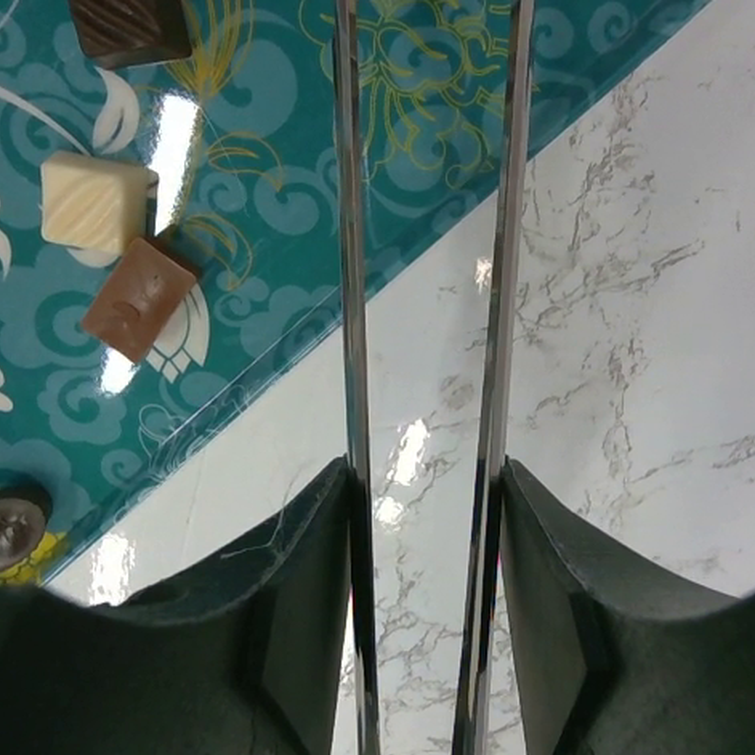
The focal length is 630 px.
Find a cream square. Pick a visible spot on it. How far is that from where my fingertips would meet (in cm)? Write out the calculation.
Where the fingertips would meet: pixel (425, 473), depth ≈ 14.9 cm
Cream square: pixel (95, 199), depth ≈ 17.9 cm
Ahead = object depth - fingertip depth = 17.9 - 14.9 = 3.0 cm
Right of the fingertips ≈ -9.5 cm
Down from the fingertips ≈ -7.4 cm
Straight-line distance = sqrt(ahead^2 + right^2 + down^2) = sqrt(3.0^2 + (-9.5)^2 + (-7.4)^2) = 12.4 cm
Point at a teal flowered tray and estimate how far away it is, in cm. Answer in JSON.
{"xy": [28, 399], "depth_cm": 21.6}
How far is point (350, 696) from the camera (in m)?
0.278
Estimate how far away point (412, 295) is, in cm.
21.3
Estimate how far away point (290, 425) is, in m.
0.229
